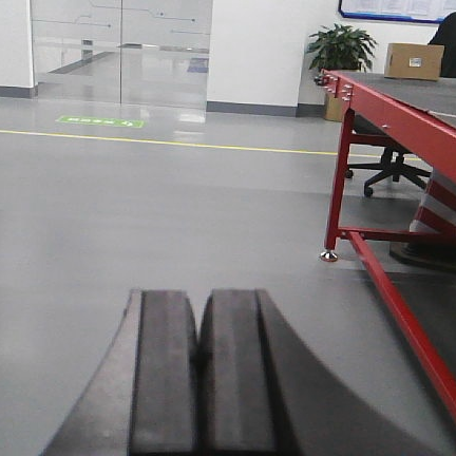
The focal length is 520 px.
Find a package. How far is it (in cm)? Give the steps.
Position in the image: (407, 60)
Endpoints: (386, 59), (440, 63)
Size in the image = √((440 − 386)² + (63 − 59)²) = 54 px
Physical size ≈ 23.7 cm
Depth = focal length × physical size ÷ size in the image = 520 × 23.7 ÷ 54 = 228.2 cm
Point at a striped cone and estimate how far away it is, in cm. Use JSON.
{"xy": [438, 215], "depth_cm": 224.8}
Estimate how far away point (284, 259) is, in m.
2.256
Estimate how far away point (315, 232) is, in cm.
254.6
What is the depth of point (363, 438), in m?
0.073
